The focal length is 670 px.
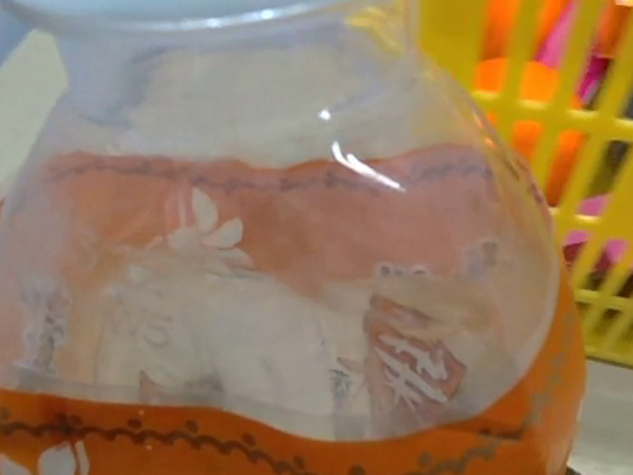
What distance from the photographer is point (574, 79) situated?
7.63 inches

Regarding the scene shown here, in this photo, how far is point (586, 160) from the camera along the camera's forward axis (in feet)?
0.719

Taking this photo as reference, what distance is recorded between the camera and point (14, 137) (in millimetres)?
435

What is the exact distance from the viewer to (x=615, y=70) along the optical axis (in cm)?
18.7

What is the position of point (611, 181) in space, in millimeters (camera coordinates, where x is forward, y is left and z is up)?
(225, -103, 20)

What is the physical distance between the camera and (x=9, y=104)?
45.6cm

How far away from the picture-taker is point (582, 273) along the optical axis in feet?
0.883

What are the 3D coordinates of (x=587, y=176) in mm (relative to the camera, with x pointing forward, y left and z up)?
(225, -94, 21)

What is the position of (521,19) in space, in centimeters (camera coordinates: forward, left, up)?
(18.2, -5.6, 5.9)

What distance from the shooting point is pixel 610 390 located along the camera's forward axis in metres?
0.325

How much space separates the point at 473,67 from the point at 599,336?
17.1 cm

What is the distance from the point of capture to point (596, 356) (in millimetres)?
327

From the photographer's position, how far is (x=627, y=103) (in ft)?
0.645

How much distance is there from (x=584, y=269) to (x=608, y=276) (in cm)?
1.1
